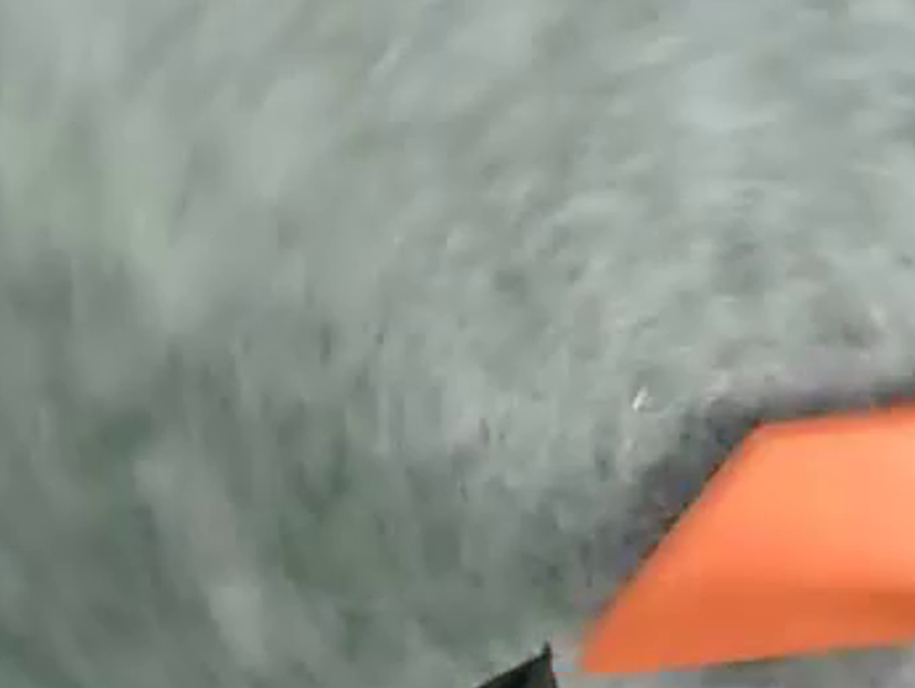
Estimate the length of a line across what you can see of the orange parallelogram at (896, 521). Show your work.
True size ≈ 2.6 cm
Edge pixels: (883, 405), (911, 638)
Size in the image = √((911 - 883)² + (638 - 405)²) = 235 px
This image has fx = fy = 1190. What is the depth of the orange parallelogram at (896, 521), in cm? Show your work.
Distance from the camera = focal length × true size / size in the image = 1190 × 2.6 / 235 = 13.2 cm
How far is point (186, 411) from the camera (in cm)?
14.8
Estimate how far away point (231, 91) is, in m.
0.14
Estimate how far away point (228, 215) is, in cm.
14.1
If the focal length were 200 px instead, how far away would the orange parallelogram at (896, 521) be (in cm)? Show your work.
Distance from the camera = focal length × true size / size in the image = 200 × 2.6 / 235 = 2.2 cm
